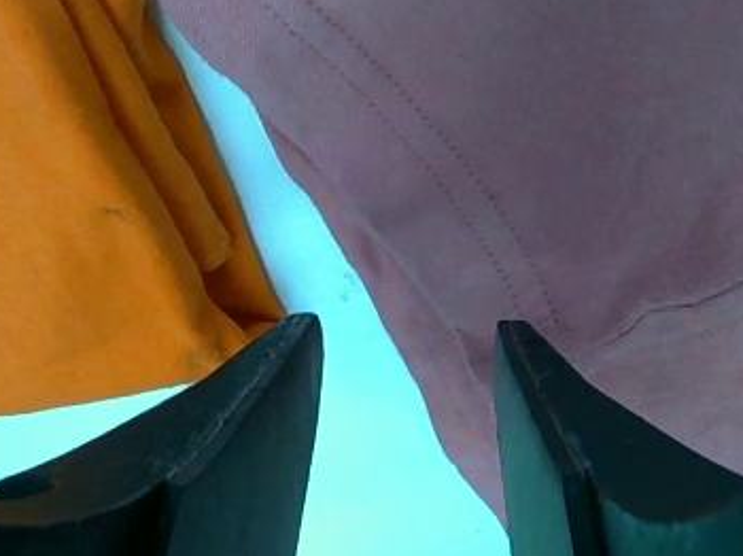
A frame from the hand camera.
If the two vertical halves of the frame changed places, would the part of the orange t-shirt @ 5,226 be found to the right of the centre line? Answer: yes
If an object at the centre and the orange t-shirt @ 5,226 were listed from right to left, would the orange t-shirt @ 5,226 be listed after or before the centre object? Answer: after
